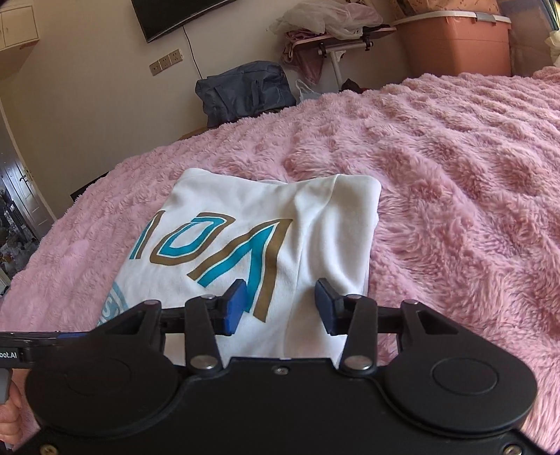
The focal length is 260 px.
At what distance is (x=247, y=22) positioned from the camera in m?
1.180

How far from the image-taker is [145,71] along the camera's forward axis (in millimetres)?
1393

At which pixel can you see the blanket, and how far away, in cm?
(455, 174), 21.9 cm

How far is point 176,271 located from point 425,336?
0.551ft

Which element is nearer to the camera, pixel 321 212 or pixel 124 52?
pixel 321 212

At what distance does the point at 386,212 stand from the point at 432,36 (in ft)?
3.631

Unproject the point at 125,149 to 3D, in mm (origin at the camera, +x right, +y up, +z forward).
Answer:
(-1217, 597, 1721)

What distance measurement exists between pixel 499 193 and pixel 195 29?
5.729 feet

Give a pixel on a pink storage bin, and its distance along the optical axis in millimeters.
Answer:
(459, 46), 654 millimeters

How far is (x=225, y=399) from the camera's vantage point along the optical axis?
0.148 ft

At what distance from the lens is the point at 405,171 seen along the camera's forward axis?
0.237 metres

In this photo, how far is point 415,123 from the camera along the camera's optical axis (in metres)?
0.328

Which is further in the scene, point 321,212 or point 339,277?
point 321,212

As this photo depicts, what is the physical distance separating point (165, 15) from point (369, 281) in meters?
1.776

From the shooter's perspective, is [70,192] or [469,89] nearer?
[469,89]

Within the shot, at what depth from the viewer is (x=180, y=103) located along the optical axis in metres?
1.520

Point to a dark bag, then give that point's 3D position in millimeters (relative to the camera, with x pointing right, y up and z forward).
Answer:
(244, 91), at (-196, 725, 1272)

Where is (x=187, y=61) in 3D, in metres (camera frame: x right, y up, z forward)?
(-0.601, 1.050, 1.355)

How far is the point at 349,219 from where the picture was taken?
156mm

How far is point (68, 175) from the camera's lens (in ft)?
6.134
